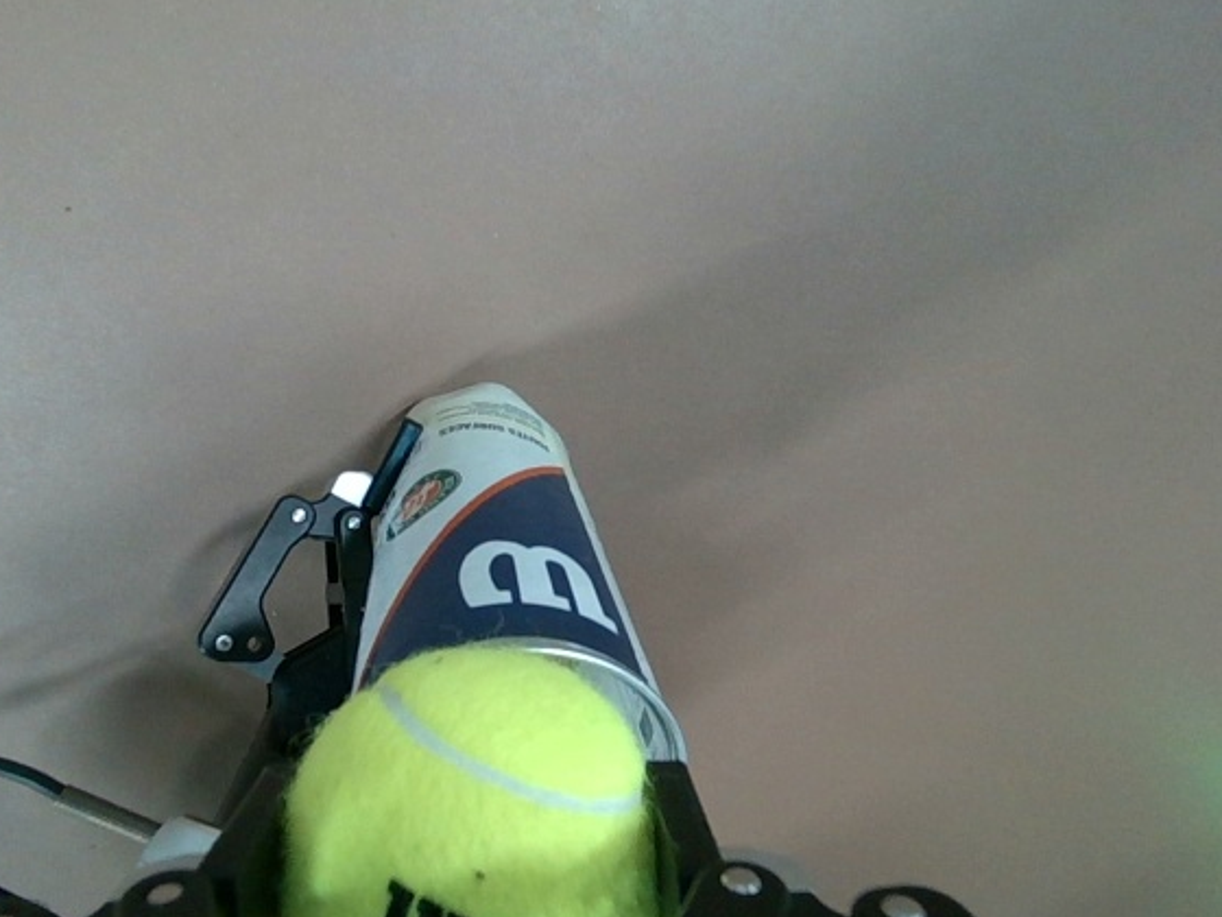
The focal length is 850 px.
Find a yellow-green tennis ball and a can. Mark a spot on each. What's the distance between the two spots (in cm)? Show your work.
Yellow-green tennis ball: at (470, 828), depth ≈ 11.7 cm
Can: at (489, 555), depth ≈ 19.8 cm
Gap in the image plane ≈ 3.2 cm
Depth gap = 19.8 - 11.7 = 8.1 cm
Total distance = √(gap in the image plane² + depth gap²) = √(3.2² + 8.1²) = 8.7 cm
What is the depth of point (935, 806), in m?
0.472
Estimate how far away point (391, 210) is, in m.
0.330
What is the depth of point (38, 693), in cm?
38.9
